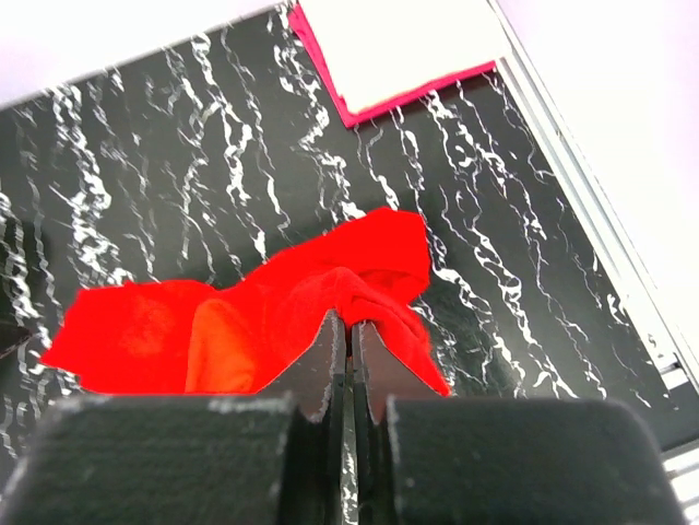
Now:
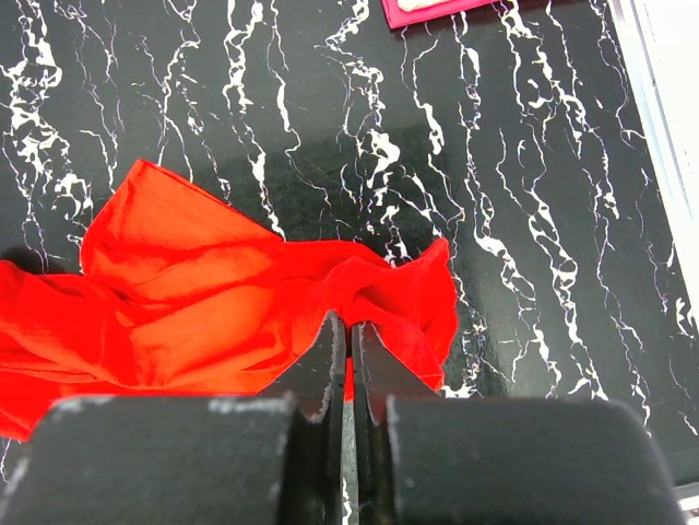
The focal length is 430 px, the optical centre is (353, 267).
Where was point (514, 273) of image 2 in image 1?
[471, 294]
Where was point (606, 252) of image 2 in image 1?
[542, 266]
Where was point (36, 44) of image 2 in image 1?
[90, 179]
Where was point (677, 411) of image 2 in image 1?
[629, 389]
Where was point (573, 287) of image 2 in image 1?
[520, 298]
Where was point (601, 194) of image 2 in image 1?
[528, 222]
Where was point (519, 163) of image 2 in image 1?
[459, 209]
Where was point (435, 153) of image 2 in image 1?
[393, 212]
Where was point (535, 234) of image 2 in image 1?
[482, 261]
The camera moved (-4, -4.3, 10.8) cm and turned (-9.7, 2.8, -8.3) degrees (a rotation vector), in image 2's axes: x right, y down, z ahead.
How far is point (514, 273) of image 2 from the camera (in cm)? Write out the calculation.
Match in image 1: (471, 294)
Lens distortion: small
Corrected for the turn = (471, 294) rotated by (9.7, -2.8, 8.3) degrees = (449, 236)
Parallax in x = 449 - 514 = -65 px
Pixels from centre = 449 - 353 = 96 px
Depth = (focal length * move right - pixels from centre * move ahead) / parallax = (430 * (-4) - 96 * 10.8) / (-65) = (-1720 - 1036.8) / (-65) = -2756.8 / (-65) = 42.4 cm
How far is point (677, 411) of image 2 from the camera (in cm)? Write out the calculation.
Match in image 1: (629, 389)
Lens distortion: small
Corrected for the turn = (629, 389) rotated by (9.7, -2.8, 8.3) degrees = (577, 345)
Parallax in x = 577 - 677 = -100 px
Pixels from centre = 577 - 353 = 224 px
Depth = (focal length * move right - pixels from centre * move ahead) / parallax = (430 * (-4) - 224 * 10.8) / (-100) = (-1720 - 2419.2) / (-100) = -4139.2 / (-100) = 41.4 cm
